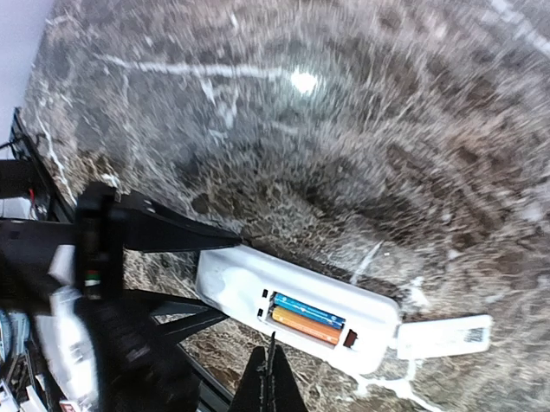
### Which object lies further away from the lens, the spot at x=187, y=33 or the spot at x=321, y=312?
I'd go with the spot at x=187, y=33.

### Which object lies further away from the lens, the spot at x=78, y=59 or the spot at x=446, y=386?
I'd go with the spot at x=78, y=59.

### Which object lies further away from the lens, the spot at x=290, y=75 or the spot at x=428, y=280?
I'd go with the spot at x=290, y=75.

